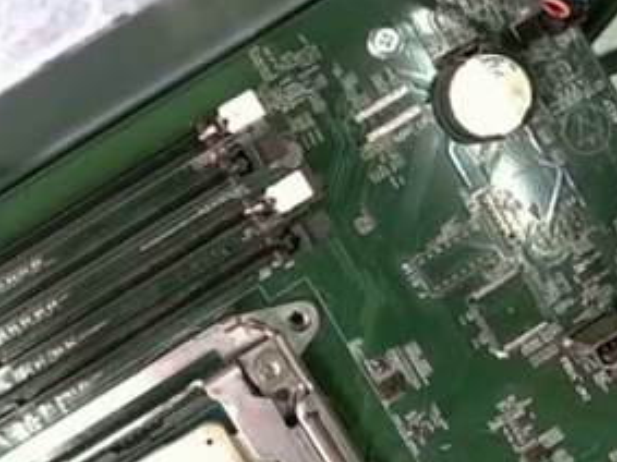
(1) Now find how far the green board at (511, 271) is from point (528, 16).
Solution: 2.4 inches
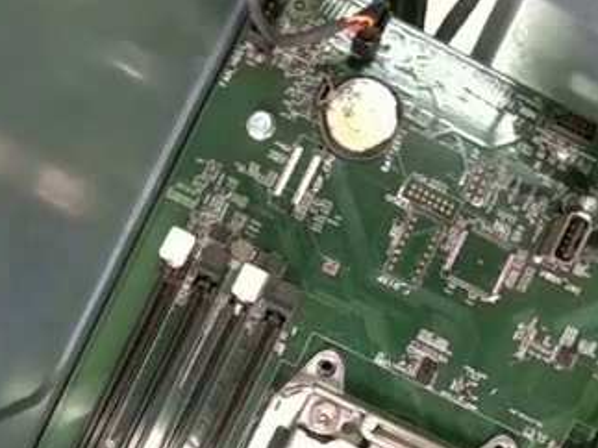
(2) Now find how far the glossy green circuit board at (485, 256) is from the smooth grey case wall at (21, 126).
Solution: 5.3 inches
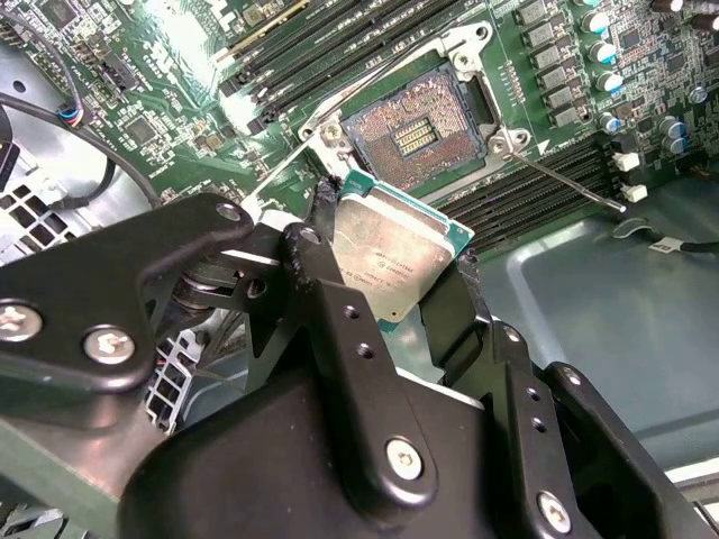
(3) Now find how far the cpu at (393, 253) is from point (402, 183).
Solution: 4.1 inches
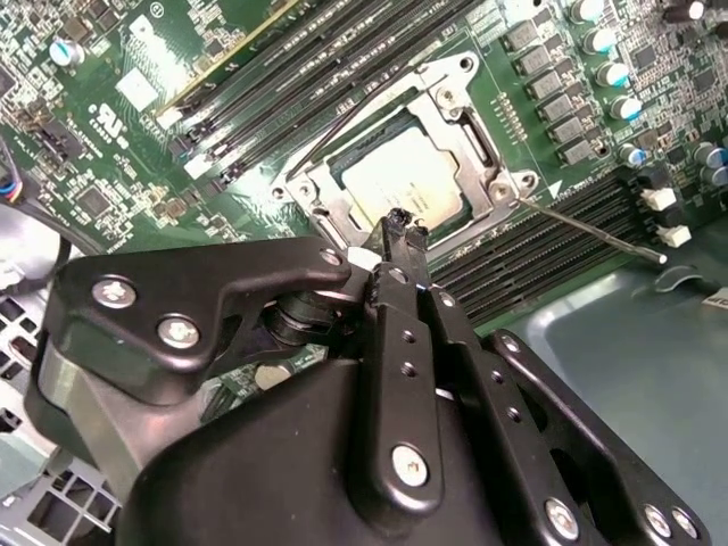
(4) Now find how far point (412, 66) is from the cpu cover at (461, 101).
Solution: 0.9 inches
